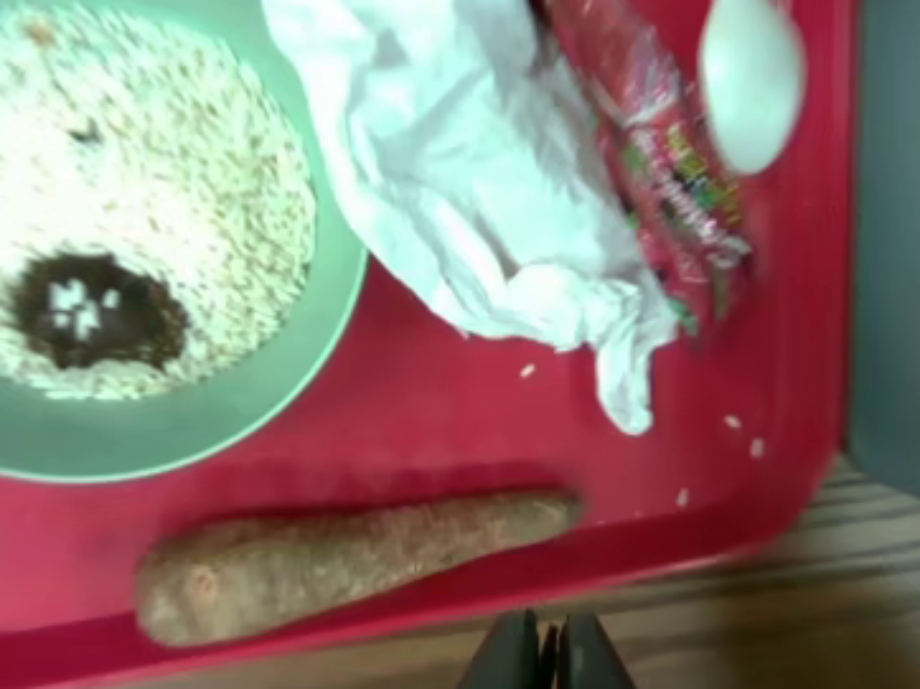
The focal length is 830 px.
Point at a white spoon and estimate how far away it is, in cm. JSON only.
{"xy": [750, 57], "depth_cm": 24.1}
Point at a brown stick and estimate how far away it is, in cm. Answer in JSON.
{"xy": [354, 563], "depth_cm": 22.1}
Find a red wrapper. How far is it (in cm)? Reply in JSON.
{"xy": [644, 118], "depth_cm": 23.1}
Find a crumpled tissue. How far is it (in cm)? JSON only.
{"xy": [456, 136], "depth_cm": 19.7}
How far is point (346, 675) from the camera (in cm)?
25.9
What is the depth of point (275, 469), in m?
0.23
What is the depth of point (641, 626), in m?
0.28
